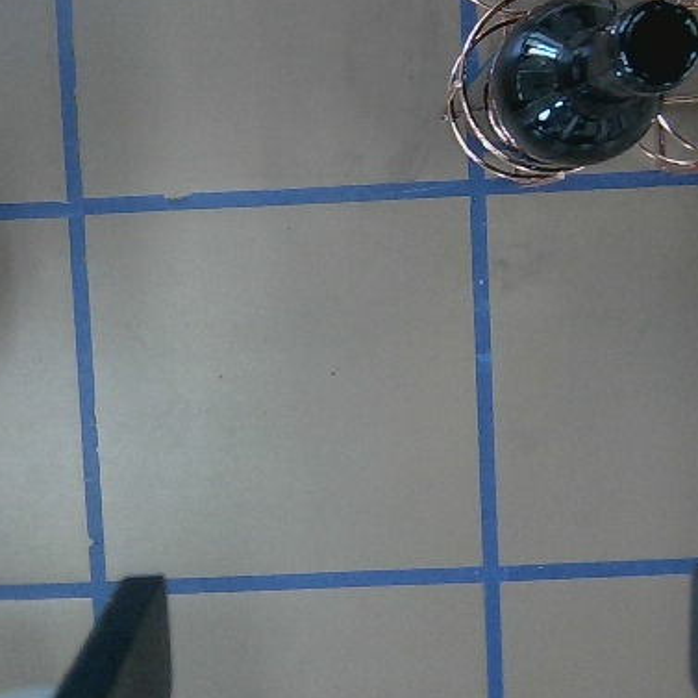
How far away from the fingertips is the bottle at pixel [584, 71]? I need it in inches.
Answer:
8.5 inches
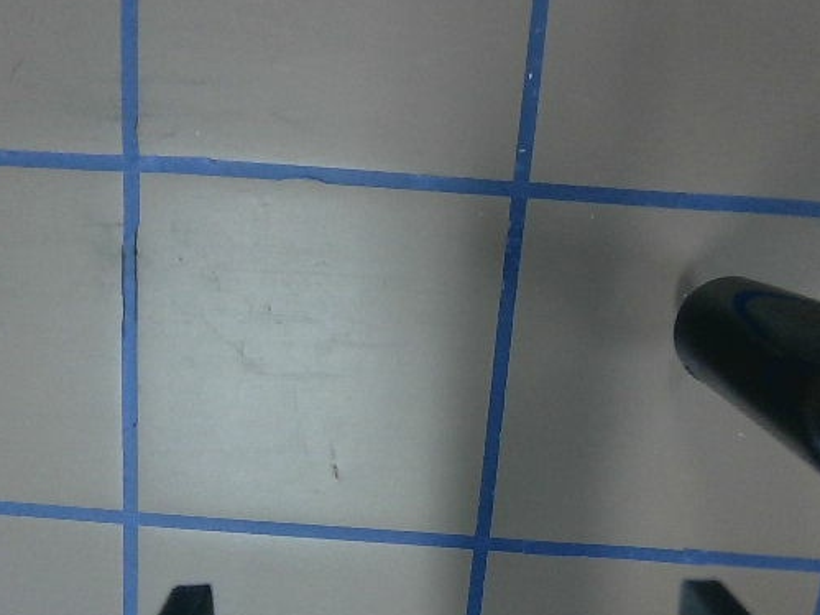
How far away from the fingertips is the bottle at pixel [814, 369]? I need it in inches.
Answer:
9.0 inches
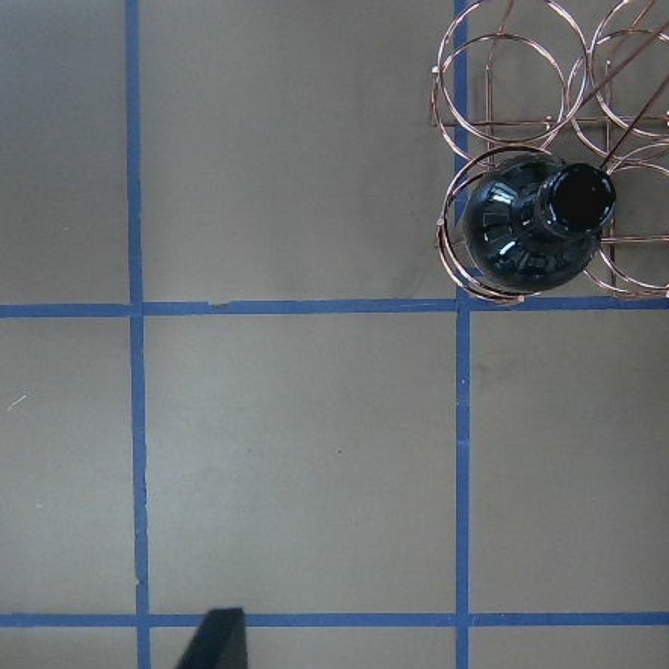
How far away from the fingertips is the bottle at pixel [538, 212]? I need it in inches.
Answer:
6.9 inches
